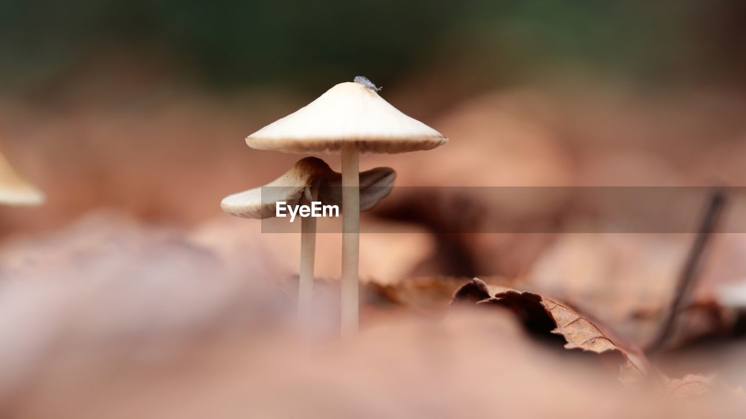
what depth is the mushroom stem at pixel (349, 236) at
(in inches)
5.2 in.
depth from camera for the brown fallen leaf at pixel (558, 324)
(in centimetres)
12.3 cm.
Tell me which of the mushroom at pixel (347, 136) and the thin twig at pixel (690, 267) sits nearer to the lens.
The mushroom.
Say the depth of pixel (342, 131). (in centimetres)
12.1 cm.
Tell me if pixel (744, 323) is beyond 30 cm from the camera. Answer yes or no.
No.
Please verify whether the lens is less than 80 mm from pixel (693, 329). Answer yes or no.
No.
